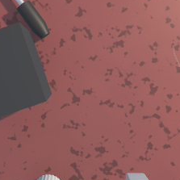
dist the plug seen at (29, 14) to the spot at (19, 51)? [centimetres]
4.2

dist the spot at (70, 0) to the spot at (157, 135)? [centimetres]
10.5

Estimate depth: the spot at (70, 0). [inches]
7.1

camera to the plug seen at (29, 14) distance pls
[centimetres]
16.9

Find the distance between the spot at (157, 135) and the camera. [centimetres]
19.1

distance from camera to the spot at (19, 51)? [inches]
5.4

